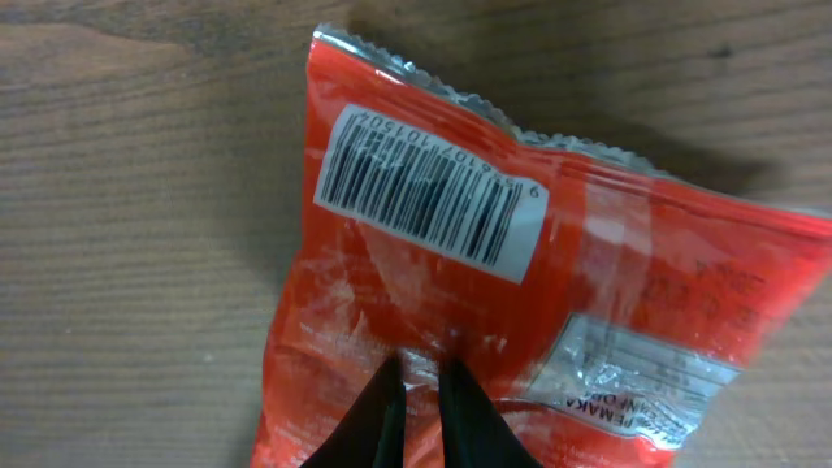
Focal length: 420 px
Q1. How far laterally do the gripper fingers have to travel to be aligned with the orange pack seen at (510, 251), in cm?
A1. right by 1.9 centimetres

